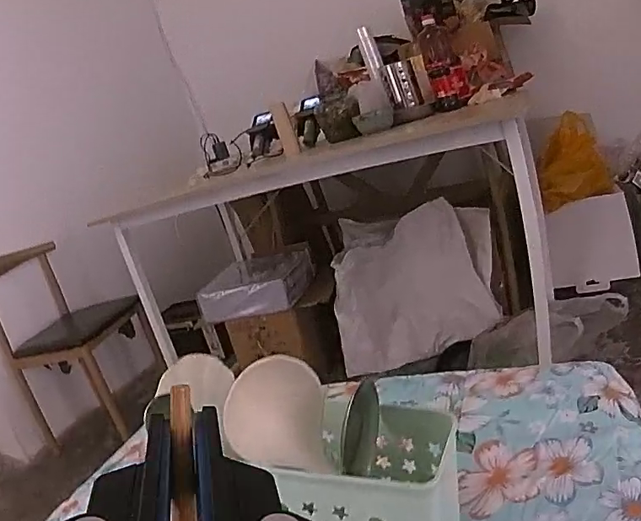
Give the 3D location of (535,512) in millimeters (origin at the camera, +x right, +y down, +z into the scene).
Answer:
(168, 171, 323)

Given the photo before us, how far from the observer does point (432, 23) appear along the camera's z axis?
4.571ft

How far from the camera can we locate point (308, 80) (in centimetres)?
234.6

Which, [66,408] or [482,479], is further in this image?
[66,408]

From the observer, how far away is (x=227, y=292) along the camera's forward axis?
152.6cm

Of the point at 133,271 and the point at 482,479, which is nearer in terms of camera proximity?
the point at 482,479

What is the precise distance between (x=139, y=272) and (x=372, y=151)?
0.826m

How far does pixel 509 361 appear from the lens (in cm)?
124.4

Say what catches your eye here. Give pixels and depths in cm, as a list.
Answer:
- mint basket (379,496): 23.2 cm

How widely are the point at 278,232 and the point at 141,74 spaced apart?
1.160 meters

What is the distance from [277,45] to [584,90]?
1.420m

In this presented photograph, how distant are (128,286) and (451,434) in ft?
6.758

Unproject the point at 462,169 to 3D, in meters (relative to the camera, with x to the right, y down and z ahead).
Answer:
(0.599, -0.374, 2.075)

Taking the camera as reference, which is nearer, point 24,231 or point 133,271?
point 133,271

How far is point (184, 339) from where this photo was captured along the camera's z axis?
2.083 meters

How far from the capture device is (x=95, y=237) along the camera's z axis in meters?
2.005

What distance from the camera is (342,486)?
24.0cm

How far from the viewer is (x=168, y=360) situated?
1553 mm
